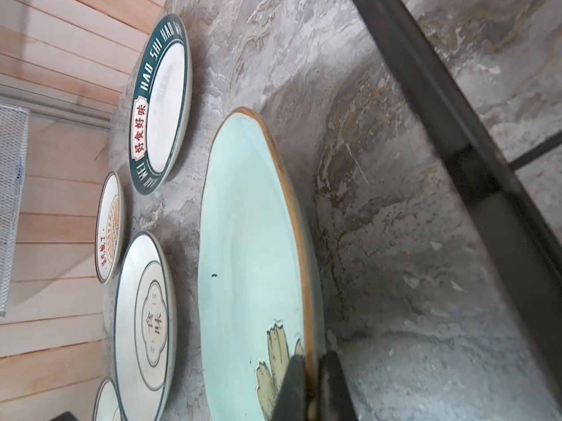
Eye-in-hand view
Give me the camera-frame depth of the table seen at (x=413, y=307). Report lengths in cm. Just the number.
13.1
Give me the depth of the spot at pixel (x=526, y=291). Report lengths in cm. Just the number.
9.9
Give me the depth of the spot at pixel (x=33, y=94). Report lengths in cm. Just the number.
65.6
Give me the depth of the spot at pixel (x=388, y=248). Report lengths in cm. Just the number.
14.3
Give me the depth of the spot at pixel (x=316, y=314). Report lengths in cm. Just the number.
9.0
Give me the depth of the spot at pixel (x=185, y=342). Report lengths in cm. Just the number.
31.5
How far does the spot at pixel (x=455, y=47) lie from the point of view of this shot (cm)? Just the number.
12.1
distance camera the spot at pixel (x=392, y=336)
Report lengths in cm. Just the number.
13.8
